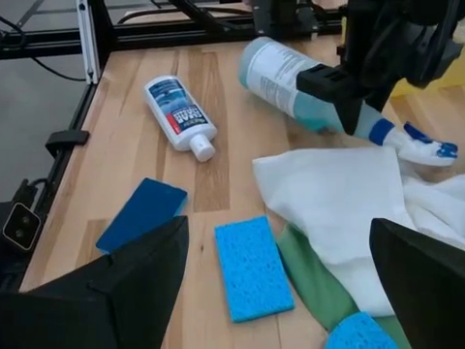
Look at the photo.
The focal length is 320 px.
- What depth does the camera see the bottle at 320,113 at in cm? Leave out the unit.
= 40.5
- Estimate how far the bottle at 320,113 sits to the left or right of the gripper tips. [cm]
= 7.7 to the right
